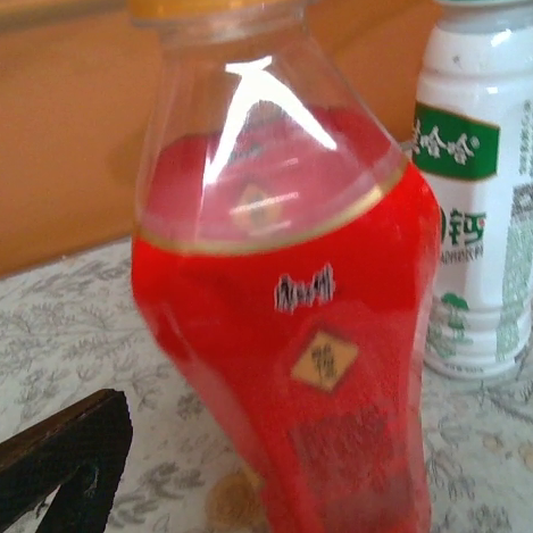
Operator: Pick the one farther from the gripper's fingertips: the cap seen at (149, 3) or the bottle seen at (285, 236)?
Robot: cap
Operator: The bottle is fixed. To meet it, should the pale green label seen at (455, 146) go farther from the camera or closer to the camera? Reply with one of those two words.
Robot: closer
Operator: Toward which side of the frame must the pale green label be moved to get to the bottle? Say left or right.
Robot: left
